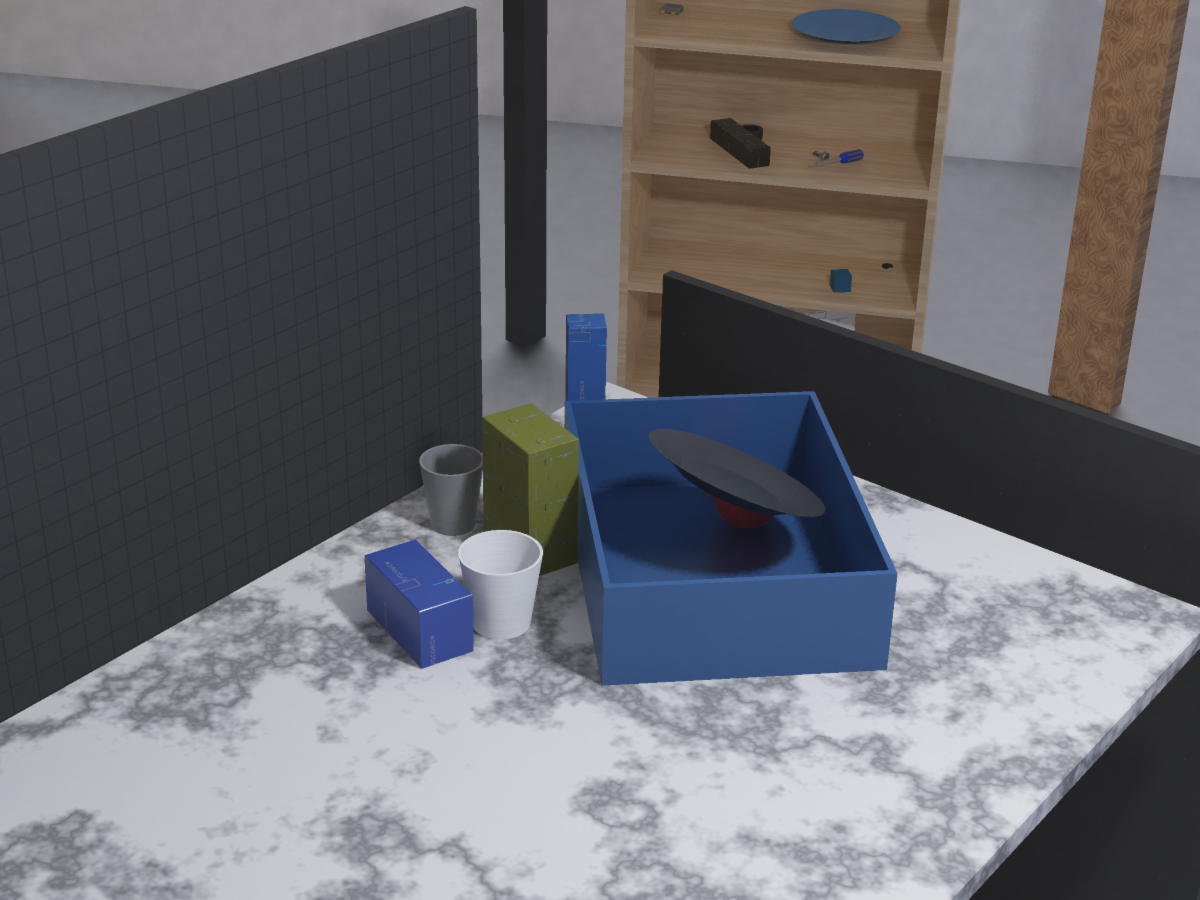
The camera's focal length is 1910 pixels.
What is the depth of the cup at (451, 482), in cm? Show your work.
Real size ≈ 10.7 cm
Opposite edges: (451, 444), (451, 535)
Size in pixels = 535 - 444 = 91 px
Distance from the camera = focal length * real size / size in pixels = 1910 * 10.7 / 91 = 224.6 cm
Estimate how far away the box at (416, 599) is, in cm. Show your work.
Real size ≈ 14.9 cm
Opposite edges: (373, 552), (466, 653)
Size in pixels = sqrt((466 - 373)^2 + (653 - 552)^2) = 137 px
Distance from the camera = focal length * real size / size in pixels = 1910 * 14.9 / 137 = 207.7 cm
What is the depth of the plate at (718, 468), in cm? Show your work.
Real size ≈ 20.5 cm
Opposite edges: (649, 438), (820, 514)
Size in pixels = sqrt((820 - 649)^2 + (514 - 438)^2) = 187 px
Distance from the camera = focal length * real size / size in pixels = 1910 * 20.5 / 187 = 209.4 cm
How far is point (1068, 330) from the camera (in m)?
4.038
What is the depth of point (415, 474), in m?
2.684
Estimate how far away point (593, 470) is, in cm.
229.8
